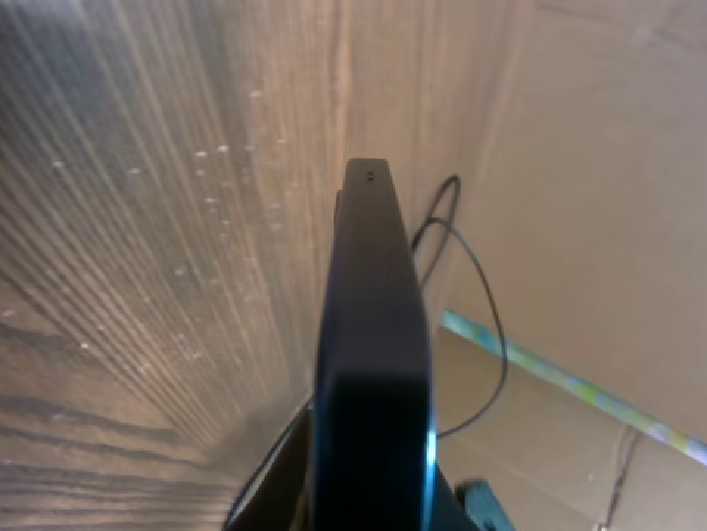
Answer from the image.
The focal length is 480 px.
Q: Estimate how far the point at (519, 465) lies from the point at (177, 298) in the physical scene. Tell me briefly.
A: 941 mm or so.
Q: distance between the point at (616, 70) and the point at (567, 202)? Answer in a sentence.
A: It comes to 207 mm.
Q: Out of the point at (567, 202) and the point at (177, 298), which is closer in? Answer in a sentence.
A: The point at (177, 298) is in front.
